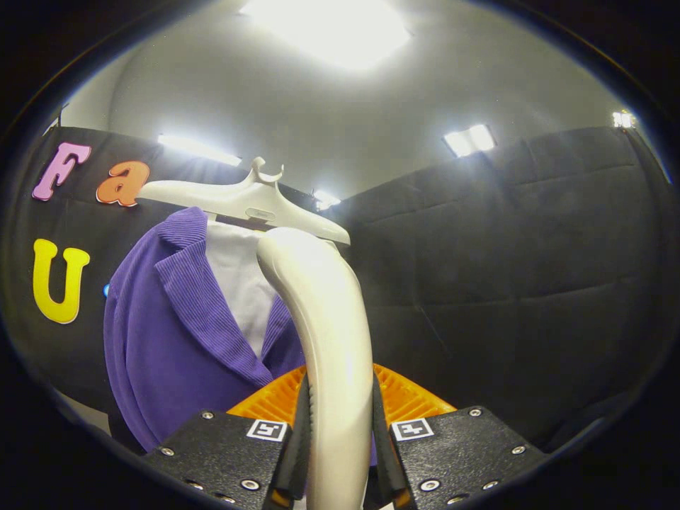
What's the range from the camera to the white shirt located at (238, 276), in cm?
About 27.6 cm.
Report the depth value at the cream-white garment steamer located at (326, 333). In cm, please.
Around 10.8 cm.
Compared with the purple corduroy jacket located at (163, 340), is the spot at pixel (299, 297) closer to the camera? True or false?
true
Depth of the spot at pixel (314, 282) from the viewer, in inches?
Somewhere near 4.7 in.
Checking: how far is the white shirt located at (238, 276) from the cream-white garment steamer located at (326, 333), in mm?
Roughly 209 mm in a straight line.
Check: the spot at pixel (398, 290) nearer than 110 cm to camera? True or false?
true
